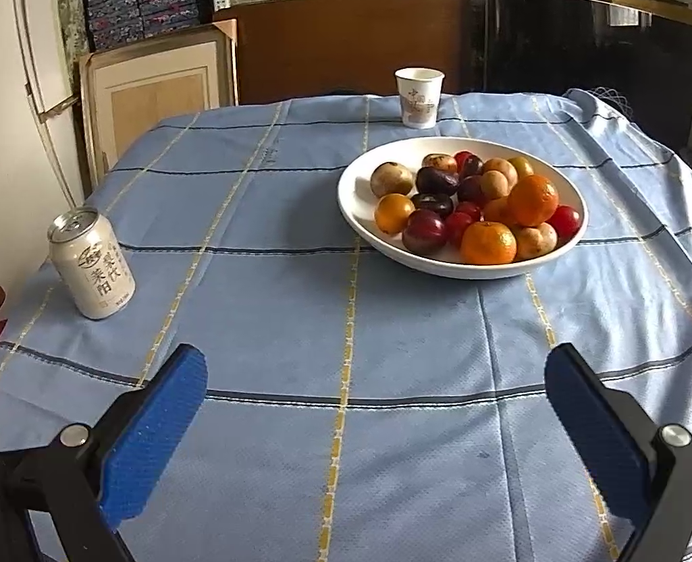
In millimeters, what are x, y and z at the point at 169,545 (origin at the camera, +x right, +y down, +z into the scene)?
(-109, 164, 199)

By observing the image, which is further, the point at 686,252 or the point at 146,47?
the point at 146,47

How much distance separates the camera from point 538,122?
0.62 metres

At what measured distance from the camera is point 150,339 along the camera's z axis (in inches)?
12.88

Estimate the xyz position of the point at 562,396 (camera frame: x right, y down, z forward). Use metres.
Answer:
(0.054, 0.031, 0.094)

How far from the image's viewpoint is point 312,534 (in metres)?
0.21

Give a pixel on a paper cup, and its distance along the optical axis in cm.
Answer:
(418, 96), 57.2 cm

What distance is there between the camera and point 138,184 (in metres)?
0.51

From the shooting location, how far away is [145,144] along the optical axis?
0.62m

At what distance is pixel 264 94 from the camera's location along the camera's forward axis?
1350mm

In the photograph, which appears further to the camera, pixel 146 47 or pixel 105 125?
pixel 105 125

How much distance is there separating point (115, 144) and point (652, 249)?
1658 millimetres

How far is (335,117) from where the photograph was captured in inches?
25.89

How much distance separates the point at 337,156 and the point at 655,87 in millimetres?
1458

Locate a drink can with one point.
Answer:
(92, 264)

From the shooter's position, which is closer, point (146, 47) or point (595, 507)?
point (595, 507)

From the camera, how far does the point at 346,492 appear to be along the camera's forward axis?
9.00 inches

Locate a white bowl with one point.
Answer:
[360,217]

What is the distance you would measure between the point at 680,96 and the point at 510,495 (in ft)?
5.81

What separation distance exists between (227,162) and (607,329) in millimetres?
512
